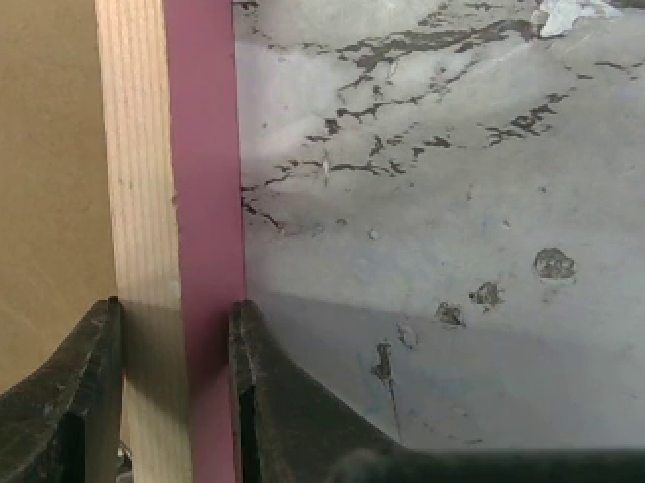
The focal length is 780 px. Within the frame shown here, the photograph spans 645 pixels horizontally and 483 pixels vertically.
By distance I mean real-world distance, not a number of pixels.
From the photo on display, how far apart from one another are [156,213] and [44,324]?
5.7 centimetres

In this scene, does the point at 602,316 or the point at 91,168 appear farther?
the point at 91,168

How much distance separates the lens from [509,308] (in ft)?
0.42

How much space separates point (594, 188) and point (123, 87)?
0.08m

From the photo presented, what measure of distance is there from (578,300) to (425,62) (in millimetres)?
43

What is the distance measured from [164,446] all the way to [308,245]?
4.7cm

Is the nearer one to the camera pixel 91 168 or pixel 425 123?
pixel 425 123

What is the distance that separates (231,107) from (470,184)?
0.04m

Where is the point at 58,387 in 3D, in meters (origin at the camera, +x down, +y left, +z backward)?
(0.019, 0.034, -0.096)

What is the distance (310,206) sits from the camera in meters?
0.14

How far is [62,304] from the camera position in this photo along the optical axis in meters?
0.17

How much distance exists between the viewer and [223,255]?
14.3 centimetres

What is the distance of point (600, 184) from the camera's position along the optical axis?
117mm

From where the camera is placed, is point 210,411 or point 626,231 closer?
point 626,231

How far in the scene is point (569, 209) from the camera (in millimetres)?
120

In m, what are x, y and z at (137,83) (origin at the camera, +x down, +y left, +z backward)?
(-0.027, 0.031, -0.127)

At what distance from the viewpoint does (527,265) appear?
0.12 m

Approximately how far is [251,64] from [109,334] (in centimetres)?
5.4

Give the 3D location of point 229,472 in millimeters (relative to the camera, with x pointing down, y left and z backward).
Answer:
(45, 18, -150)

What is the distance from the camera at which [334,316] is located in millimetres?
144

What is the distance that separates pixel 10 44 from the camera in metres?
0.15
